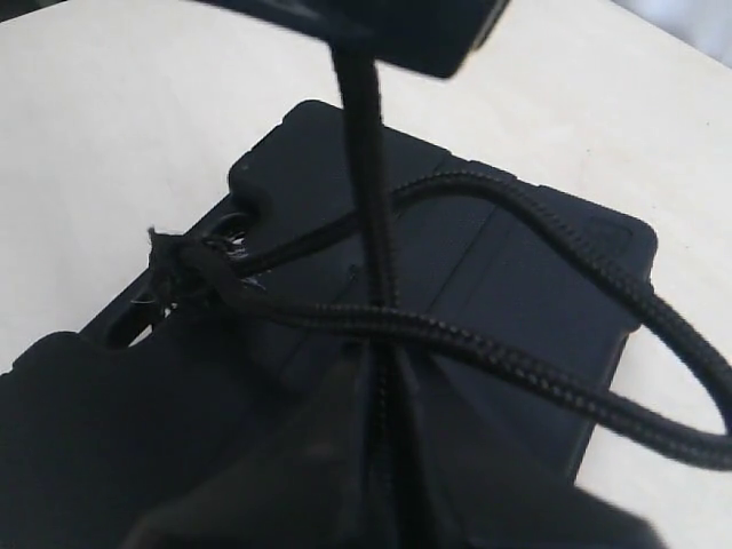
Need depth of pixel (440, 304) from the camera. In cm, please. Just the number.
24.0
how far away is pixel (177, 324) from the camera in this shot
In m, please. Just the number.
0.240
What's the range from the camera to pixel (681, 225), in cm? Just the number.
34.2
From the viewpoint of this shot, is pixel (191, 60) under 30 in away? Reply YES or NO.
YES
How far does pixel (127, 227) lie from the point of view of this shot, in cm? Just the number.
35.8
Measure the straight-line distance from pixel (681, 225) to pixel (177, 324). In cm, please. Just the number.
29.2
